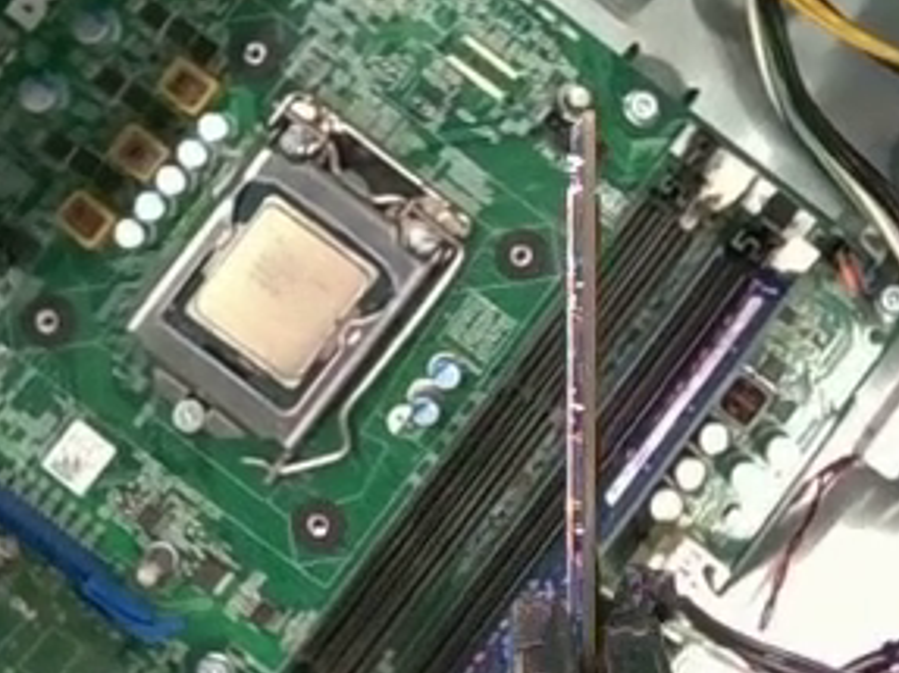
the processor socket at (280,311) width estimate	1.9in
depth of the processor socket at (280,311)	10.7in
